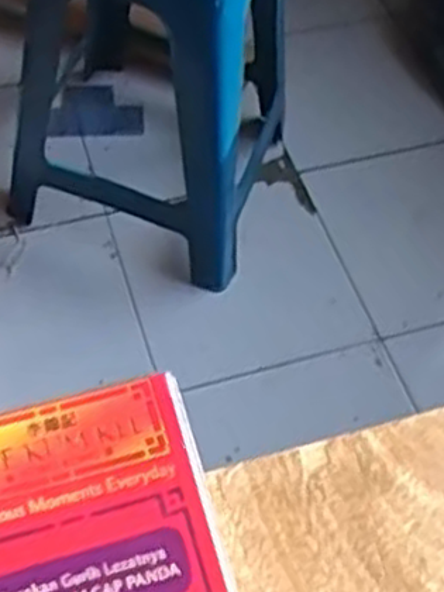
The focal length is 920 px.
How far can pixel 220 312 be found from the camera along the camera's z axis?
1.393 meters

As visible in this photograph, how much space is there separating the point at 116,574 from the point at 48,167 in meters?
1.069

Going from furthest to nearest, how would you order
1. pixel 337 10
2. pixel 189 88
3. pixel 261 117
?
pixel 337 10 → pixel 261 117 → pixel 189 88

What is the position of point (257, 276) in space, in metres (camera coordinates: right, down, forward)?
(0.054, -0.031, 1.416)

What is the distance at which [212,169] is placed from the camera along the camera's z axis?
4.199 ft

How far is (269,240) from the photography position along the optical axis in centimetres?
145.2

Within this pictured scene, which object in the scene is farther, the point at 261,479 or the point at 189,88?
the point at 189,88

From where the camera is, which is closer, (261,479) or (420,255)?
(261,479)

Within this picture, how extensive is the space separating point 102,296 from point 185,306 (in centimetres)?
12.9

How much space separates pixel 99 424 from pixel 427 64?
1490 mm

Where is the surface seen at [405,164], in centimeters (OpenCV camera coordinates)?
(31.7, -22.9, 158.9)

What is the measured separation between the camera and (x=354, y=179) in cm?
157.0

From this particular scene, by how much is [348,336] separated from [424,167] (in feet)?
1.278

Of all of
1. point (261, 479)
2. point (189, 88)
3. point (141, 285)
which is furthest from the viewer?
point (141, 285)

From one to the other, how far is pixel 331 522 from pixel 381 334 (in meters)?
0.963

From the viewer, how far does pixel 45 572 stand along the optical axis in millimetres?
379

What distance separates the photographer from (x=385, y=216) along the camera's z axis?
153.2 cm

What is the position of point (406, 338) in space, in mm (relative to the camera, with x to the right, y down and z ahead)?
(271, 61, 1381)

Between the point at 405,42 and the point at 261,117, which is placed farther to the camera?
the point at 405,42

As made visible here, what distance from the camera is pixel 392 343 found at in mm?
1372

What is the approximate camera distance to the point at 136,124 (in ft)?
5.403

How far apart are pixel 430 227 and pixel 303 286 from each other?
0.858 feet

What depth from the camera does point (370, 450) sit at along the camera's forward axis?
0.453 m
